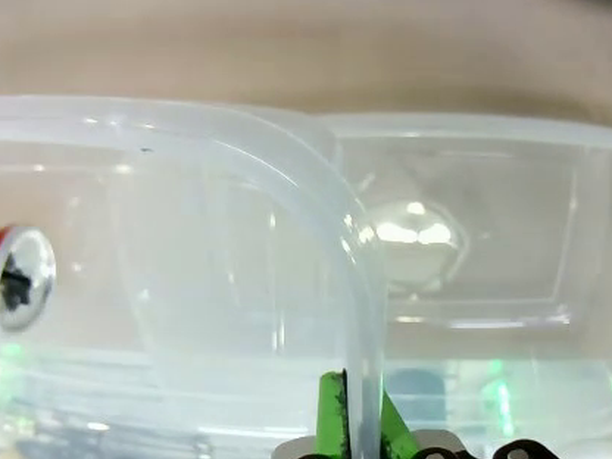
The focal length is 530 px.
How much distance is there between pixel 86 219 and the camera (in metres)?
0.34

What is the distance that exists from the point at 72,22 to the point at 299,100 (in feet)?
0.56

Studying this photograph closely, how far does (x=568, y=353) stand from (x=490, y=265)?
11.4 centimetres

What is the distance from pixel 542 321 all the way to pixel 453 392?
92 millimetres

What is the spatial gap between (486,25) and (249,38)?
0.15m

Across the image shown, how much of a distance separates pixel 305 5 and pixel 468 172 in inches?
6.00

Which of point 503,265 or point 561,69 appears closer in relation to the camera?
point 561,69

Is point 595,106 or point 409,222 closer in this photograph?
point 595,106

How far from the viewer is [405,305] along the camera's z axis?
398 mm

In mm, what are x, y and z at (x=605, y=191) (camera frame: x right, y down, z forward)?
(208, -31, 334)

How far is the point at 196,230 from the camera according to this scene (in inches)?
13.21

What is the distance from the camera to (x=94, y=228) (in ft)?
1.14

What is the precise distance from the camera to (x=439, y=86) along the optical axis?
0.32 metres

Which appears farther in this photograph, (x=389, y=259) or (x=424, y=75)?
(x=389, y=259)

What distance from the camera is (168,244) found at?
1.124ft

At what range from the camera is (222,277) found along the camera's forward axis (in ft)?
1.14

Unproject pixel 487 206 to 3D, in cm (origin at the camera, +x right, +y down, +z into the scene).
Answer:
(12.4, -1.7, 35.3)

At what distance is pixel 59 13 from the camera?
13.05 inches

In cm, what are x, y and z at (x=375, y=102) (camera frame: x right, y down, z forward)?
(4.4, -8.2, 33.4)

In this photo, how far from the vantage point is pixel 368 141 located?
0.34 m

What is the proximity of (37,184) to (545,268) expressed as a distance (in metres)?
0.37
